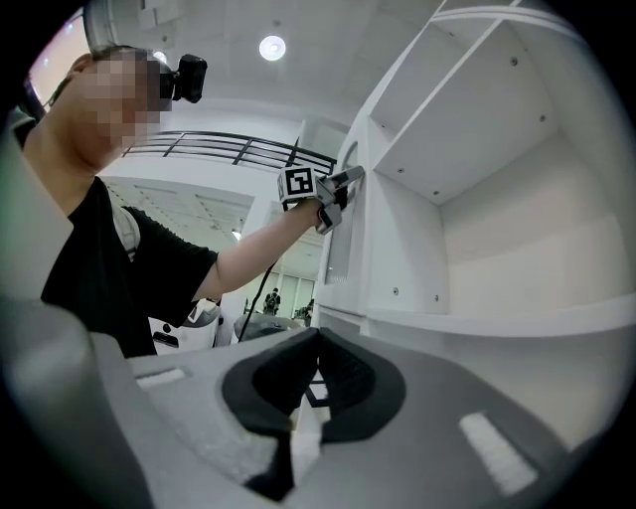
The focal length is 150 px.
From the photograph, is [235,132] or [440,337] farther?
[235,132]

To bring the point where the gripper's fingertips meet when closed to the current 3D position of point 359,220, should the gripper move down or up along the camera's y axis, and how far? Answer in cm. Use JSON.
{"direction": "up", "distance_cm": 12.2}

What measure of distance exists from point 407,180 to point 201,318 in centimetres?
120.7

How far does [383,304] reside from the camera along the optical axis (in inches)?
9.34

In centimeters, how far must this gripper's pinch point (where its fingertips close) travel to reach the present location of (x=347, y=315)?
20.4

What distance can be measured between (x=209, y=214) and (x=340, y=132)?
3686mm

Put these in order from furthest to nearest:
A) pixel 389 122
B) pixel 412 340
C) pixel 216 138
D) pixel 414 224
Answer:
pixel 216 138 > pixel 389 122 > pixel 414 224 > pixel 412 340

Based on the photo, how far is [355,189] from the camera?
36.9cm

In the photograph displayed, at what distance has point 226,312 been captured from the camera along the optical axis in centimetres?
128.5

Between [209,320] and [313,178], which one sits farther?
[209,320]

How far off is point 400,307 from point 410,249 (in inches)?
4.92

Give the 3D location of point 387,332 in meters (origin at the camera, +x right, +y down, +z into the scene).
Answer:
(0.114, 0.134, 0.222)

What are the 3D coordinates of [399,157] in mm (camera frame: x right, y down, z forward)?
(176, -208, 272)

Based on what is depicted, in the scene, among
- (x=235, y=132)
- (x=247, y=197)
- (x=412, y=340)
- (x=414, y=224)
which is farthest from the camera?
(x=235, y=132)

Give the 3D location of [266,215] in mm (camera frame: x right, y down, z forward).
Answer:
(-661, -475, 1800)

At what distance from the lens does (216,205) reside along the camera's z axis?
2.563 m

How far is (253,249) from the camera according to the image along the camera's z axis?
29.3cm

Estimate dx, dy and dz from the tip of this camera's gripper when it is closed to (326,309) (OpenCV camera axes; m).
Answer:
(0.027, 0.108, 0.302)

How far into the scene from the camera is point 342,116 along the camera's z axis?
2802 mm

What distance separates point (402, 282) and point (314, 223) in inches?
8.80

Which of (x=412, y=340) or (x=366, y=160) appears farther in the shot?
(x=366, y=160)

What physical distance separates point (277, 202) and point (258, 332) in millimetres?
1556

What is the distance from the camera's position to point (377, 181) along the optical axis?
1.032 ft

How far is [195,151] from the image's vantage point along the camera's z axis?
1.949 metres

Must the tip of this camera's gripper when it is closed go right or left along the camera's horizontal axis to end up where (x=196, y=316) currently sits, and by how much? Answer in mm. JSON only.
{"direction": "left", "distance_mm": 744}

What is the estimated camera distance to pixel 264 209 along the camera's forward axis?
177.2 centimetres

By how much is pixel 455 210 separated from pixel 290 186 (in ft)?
1.383
